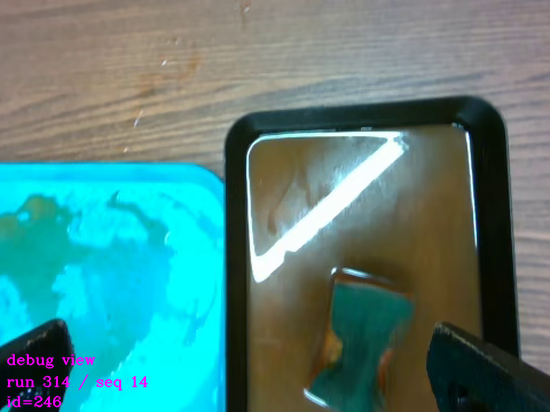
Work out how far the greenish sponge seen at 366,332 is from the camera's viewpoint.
26.0 centimetres
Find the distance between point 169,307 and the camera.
31.3 centimetres
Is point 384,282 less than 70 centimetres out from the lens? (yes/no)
Yes
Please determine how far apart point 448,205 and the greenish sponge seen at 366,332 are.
11.1 centimetres
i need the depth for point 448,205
28.2 centimetres
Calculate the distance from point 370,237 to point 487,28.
18.2 centimetres
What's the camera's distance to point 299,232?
29.8 centimetres
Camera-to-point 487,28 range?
29.2 centimetres
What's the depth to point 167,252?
31.7 centimetres
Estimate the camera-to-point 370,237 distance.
28.9 centimetres
